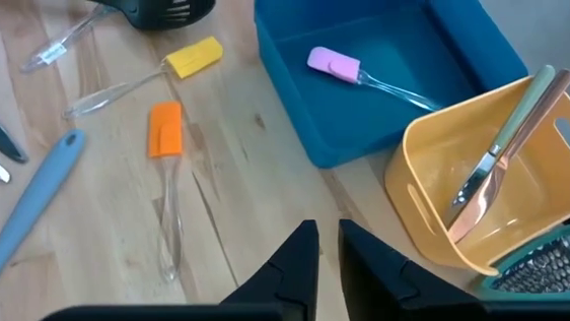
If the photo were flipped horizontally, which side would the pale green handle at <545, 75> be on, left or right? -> Left
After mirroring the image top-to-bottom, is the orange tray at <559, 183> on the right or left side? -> Right
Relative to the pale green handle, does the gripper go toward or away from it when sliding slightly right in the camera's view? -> Toward
